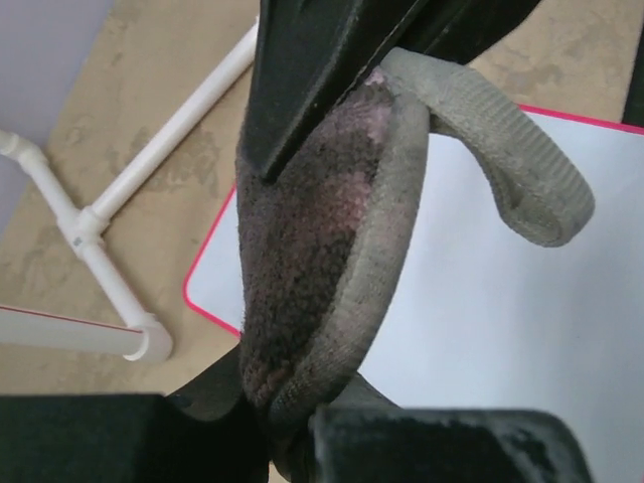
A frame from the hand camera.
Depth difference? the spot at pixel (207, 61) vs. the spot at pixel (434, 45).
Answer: 46.2 cm
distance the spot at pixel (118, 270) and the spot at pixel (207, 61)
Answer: 28.5 cm
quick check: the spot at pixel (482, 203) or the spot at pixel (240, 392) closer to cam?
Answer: the spot at pixel (240, 392)
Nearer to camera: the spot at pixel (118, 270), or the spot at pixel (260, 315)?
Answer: the spot at pixel (260, 315)
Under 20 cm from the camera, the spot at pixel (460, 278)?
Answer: no
